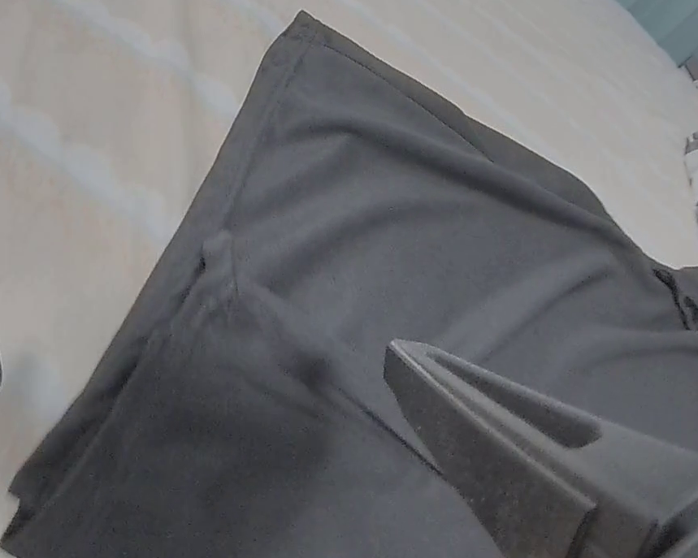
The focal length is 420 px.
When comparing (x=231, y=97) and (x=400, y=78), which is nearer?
(x=231, y=97)

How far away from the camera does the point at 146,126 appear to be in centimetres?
15.9

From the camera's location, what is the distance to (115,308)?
5.41 inches

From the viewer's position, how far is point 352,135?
21.5cm

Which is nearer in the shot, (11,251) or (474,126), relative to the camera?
(11,251)

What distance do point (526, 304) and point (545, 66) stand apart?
30.7 centimetres

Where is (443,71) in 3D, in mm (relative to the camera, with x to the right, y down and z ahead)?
(78, -147, 300)

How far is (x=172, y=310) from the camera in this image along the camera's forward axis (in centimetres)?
14.5

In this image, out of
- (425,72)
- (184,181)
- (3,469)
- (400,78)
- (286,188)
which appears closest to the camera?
(3,469)

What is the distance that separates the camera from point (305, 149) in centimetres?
19.8

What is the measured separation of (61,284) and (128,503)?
0.255 feet

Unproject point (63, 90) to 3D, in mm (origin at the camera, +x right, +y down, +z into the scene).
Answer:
(-120, -77, 139)

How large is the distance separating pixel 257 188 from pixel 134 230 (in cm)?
5.7

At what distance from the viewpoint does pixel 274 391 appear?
157mm

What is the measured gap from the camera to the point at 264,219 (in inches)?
6.92

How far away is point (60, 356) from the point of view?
123 millimetres

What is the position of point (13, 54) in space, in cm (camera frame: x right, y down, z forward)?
(-14.5, -9.4, 12.7)

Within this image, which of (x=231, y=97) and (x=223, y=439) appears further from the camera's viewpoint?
(x=231, y=97)

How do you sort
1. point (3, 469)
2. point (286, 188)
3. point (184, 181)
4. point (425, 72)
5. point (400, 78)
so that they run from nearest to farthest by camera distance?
1. point (3, 469)
2. point (184, 181)
3. point (286, 188)
4. point (400, 78)
5. point (425, 72)

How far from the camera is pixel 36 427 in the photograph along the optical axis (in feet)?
0.38

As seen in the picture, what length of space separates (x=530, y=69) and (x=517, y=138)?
13.1cm

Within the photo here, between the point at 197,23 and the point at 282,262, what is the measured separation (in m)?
0.14

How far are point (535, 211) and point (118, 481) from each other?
277 millimetres
